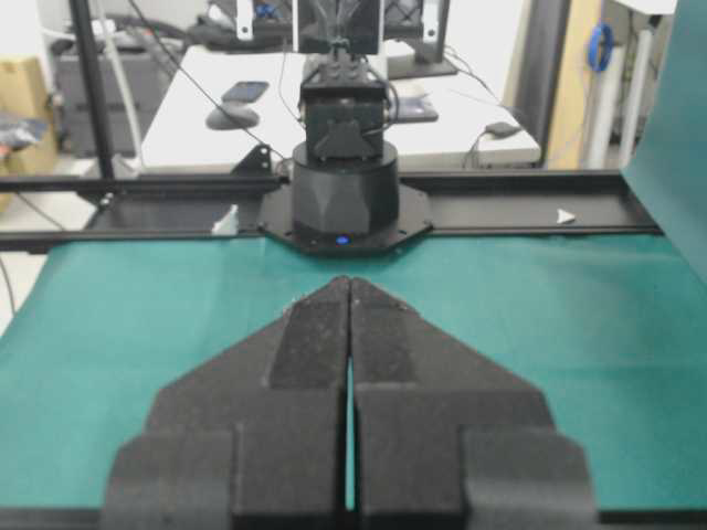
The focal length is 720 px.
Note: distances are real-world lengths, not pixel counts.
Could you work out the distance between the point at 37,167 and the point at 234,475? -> ~335.4 cm.
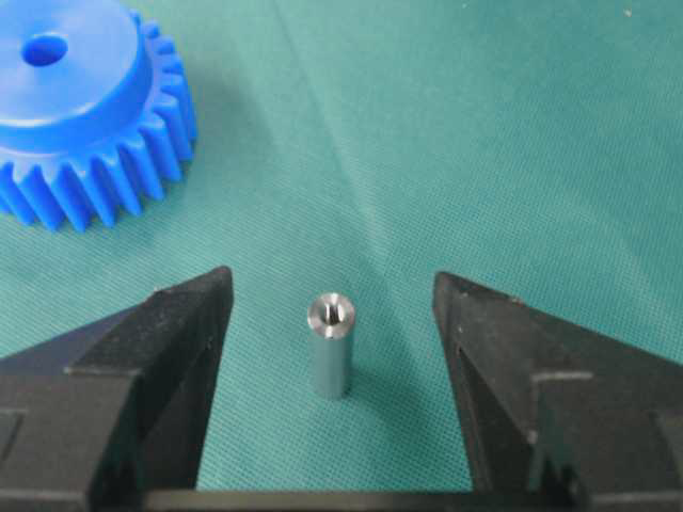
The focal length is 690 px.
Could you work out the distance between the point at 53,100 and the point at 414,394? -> ~13.8 cm.
